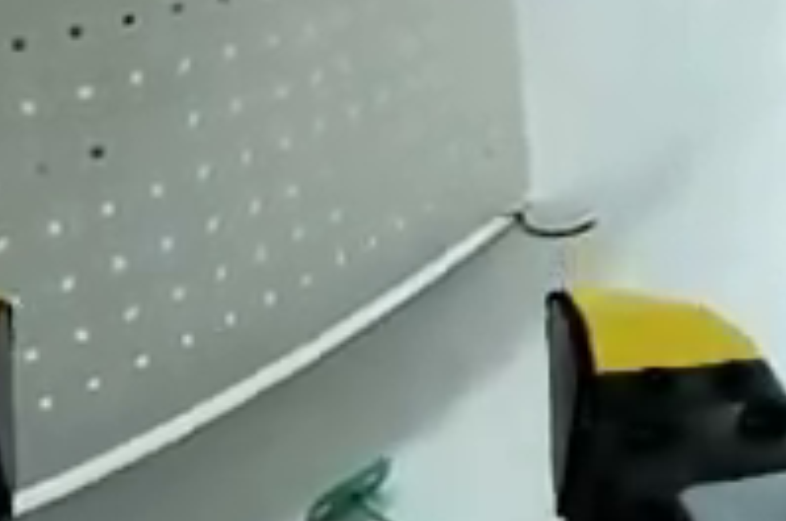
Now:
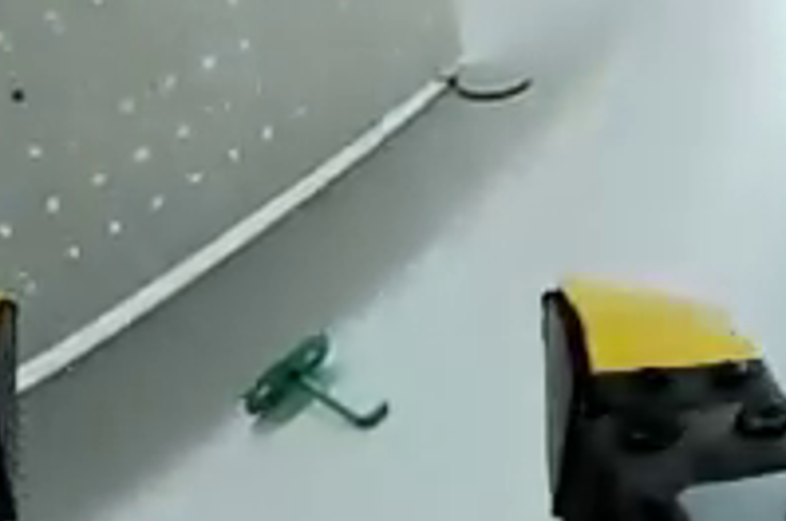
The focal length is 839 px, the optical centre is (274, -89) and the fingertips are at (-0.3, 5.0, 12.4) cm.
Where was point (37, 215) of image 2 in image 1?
[114, 323]
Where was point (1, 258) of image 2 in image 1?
[74, 357]
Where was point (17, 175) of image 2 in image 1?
[101, 285]
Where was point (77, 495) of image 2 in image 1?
out of view
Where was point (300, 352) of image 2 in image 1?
[361, 474]
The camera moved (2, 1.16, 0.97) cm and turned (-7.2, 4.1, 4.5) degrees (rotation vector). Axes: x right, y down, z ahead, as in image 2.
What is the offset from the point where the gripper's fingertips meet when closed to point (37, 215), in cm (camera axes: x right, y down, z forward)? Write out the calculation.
Same point in image 1: (114, 323)
Lens distortion: too large to triangulate
Depth by eye: about 32.9 cm
Right of the camera: about -10.0 cm
Down from the camera: about 12.9 cm
From the fingertips = (right, down, depth) - fingertips = (-10.0, 12.9, 32.9) - (-0.3, 5.0, 12.4) = (-9.7, 7.9, 20.5) cm
Between the fingers? no
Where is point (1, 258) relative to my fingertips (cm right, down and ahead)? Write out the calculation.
Same point in image 1: (74, 357)
Lens distortion: too large to triangulate
Depth by eye: about 31.5 cm
Right of the camera: about -11.3 cm
Down from the camera: about 14.5 cm
From the fingertips = (right, down, depth) - fingertips = (-11.3, 14.5, 31.5) - (-0.3, 5.0, 12.4) = (-11.0, 9.5, 19.1) cm
Between the fingers? no
